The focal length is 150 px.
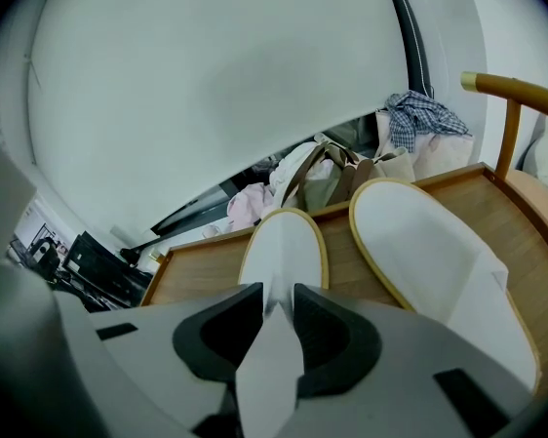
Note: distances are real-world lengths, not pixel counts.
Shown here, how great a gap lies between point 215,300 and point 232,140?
54.4 cm

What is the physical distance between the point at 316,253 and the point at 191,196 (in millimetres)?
704

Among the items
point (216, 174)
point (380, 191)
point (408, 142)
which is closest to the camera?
point (380, 191)

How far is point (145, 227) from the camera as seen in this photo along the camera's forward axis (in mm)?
859

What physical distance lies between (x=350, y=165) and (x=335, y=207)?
0.602ft

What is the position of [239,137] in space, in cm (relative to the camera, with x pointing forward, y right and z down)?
(48.3, -12.6, -29.4)

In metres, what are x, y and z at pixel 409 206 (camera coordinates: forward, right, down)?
(0.114, 0.134, -0.012)

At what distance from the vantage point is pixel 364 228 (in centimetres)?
13.4

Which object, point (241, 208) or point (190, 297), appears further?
point (241, 208)

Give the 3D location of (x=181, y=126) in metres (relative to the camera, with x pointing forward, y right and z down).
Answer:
(0.437, -0.340, -0.336)

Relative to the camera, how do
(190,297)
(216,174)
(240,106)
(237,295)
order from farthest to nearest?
(216,174) → (240,106) → (190,297) → (237,295)

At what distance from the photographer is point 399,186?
132 mm

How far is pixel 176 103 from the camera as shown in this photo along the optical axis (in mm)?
378

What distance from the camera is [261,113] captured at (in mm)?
426

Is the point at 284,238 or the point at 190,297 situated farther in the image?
the point at 190,297

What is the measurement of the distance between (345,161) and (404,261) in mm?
313

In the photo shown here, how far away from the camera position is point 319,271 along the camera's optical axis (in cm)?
14.0

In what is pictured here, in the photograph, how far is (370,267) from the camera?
122 mm

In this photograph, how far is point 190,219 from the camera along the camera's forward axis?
106.2cm

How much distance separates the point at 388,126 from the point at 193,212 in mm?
1280

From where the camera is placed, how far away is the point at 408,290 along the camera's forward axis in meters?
0.084

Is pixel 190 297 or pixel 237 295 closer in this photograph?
pixel 237 295

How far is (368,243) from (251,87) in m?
0.518
